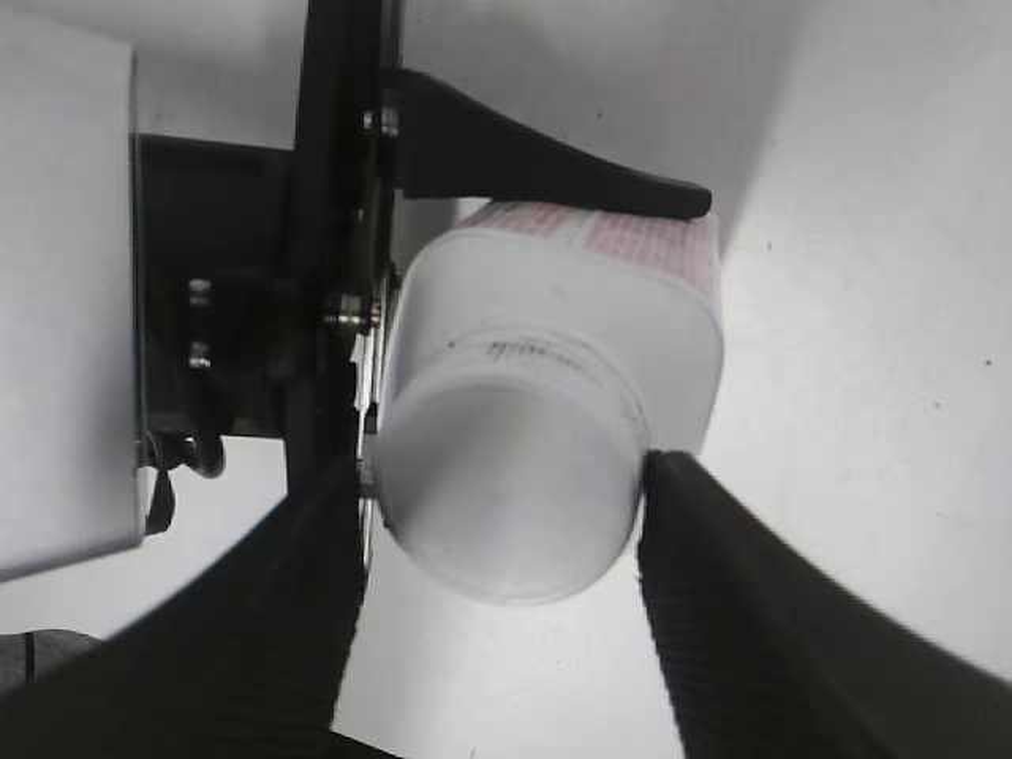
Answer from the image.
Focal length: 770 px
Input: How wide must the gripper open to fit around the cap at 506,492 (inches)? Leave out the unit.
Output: 1.5
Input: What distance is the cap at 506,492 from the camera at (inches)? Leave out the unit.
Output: 4.3
